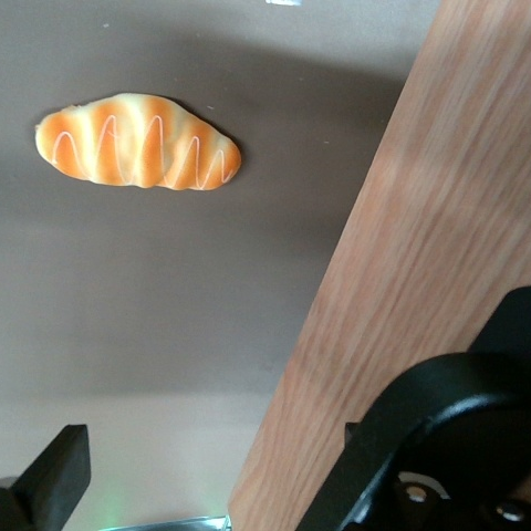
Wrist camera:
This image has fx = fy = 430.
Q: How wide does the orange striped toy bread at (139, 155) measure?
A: 5.9 centimeters
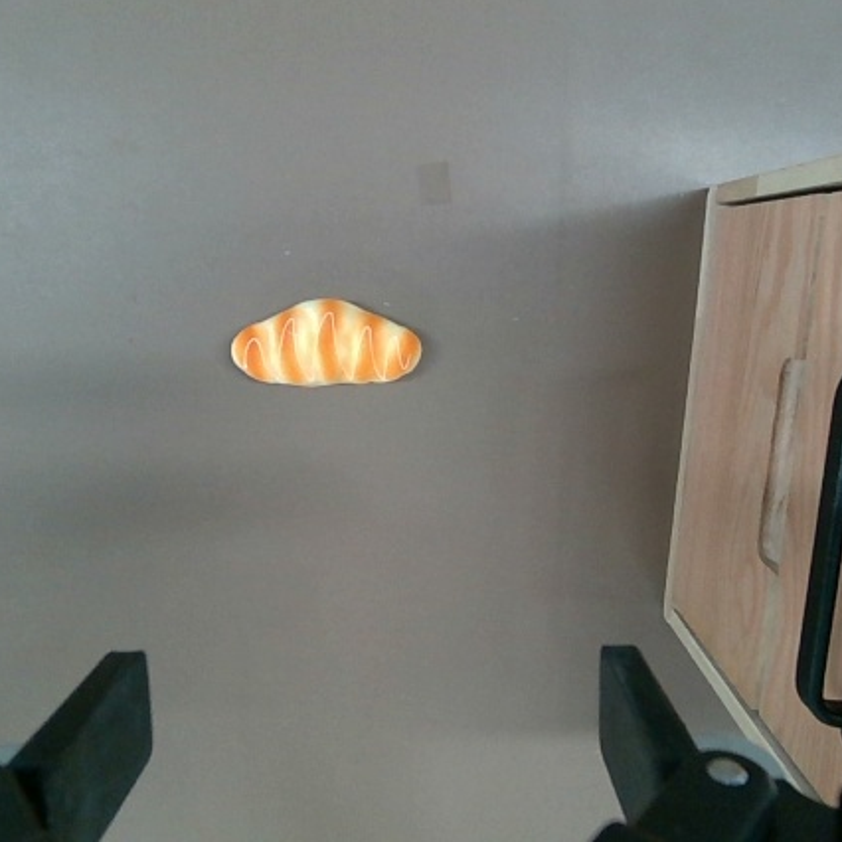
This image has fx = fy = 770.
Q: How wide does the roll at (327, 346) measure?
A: 6.1 centimeters
